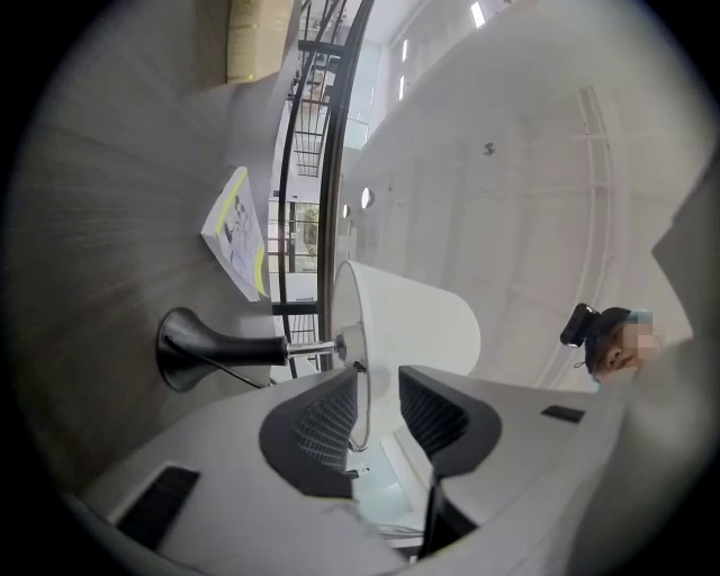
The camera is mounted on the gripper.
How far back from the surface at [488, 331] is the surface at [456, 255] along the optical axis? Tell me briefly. About 0.47 m.
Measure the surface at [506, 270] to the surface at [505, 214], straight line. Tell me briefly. 0.79 m or so.
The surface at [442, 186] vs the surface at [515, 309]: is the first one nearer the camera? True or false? false
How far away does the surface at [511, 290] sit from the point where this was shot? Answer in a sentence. The camera is 1.92 m from the surface at [511, 290].
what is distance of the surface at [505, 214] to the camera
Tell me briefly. Roughly 1.85 m.
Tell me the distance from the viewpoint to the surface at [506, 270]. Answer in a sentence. It's 1.96 m away.
